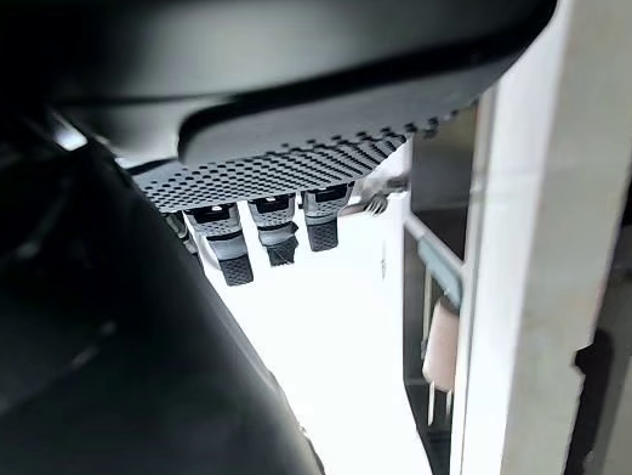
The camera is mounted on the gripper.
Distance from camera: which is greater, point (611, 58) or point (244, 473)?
Point (611, 58)
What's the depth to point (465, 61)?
2.6 inches
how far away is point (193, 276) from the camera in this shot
2.4 inches
